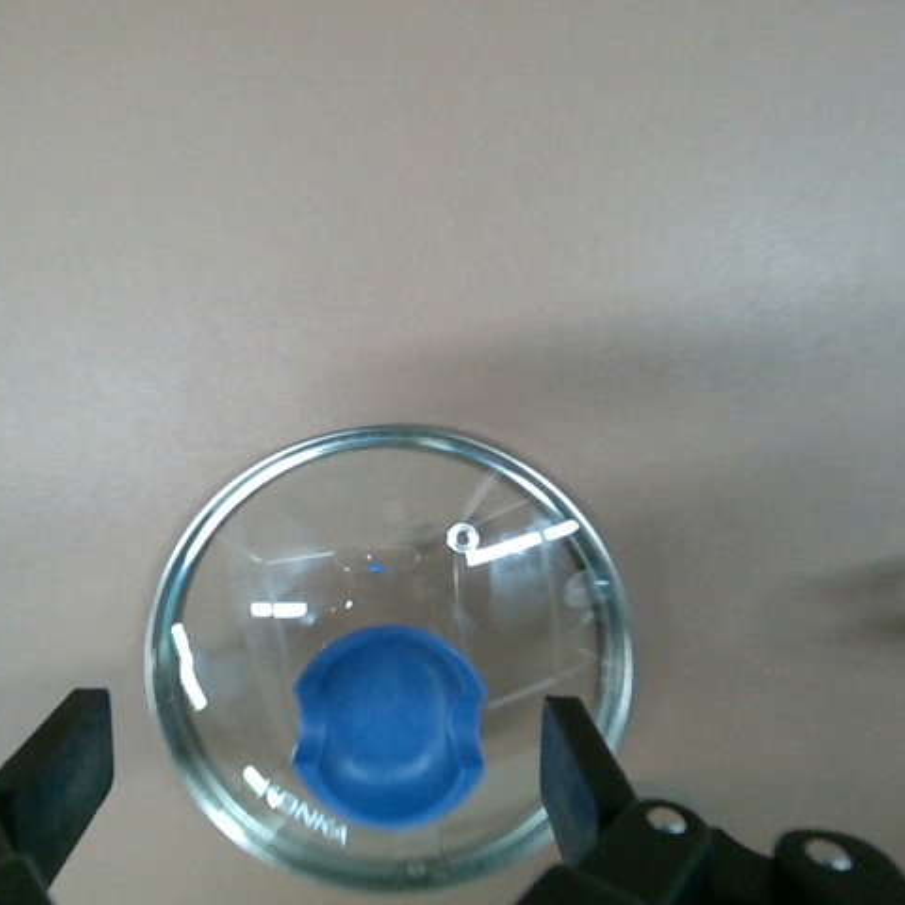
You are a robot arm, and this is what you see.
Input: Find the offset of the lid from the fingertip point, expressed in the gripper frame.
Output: The move that takes the tool tip to the lid, in its own frame, is 10 millimetres right, 0 millimetres up and 100 millimetres forward.
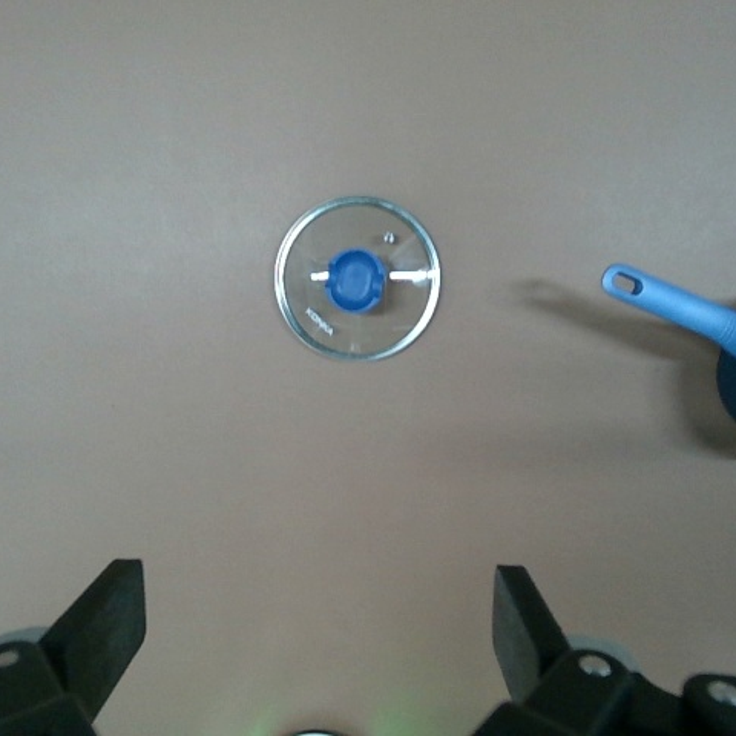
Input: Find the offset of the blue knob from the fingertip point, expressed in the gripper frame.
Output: The move that takes the tool tip to the blue knob, in its own frame, is 10 millimetres right, 121 millimetres up and 418 millimetres forward.
